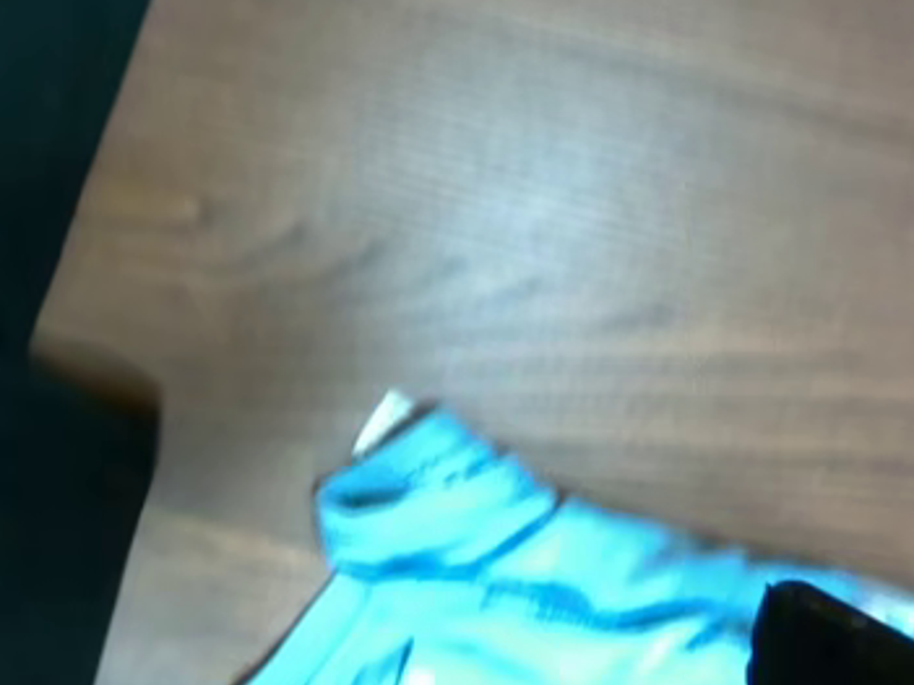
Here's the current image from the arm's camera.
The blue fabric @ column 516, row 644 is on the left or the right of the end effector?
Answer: Right
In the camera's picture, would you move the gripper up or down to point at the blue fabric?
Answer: Down
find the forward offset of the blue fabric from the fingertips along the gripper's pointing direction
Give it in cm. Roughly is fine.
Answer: Approx. 18 cm
